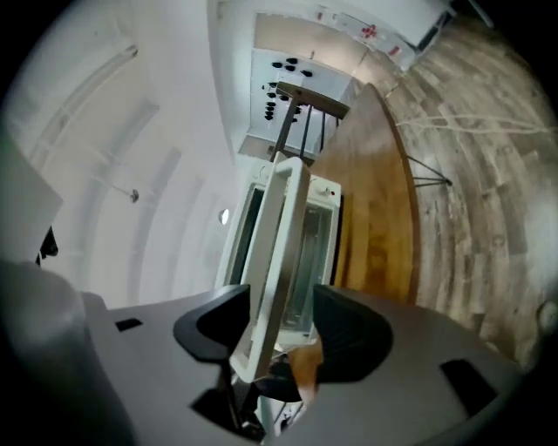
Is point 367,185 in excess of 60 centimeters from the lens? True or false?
false
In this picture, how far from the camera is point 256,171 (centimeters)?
30.9 centimeters
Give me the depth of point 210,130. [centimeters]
208.7 centimeters
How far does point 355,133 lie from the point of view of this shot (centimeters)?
34.4 centimeters
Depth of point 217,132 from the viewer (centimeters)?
215.4 centimeters
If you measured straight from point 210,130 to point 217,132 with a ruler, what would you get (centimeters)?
14.8 centimeters
